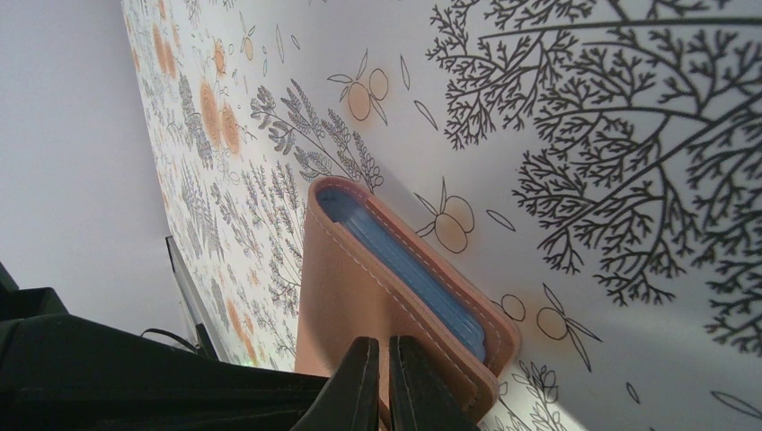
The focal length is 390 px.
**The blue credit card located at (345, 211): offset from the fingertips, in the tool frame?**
It's 1.4 cm to the left, 2.4 cm up and 3.3 cm forward in the gripper's frame.

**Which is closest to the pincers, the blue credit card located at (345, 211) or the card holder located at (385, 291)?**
My pick is the card holder.

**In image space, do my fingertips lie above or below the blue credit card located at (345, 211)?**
The fingertips appear below the blue credit card located at (345, 211) in the camera image.

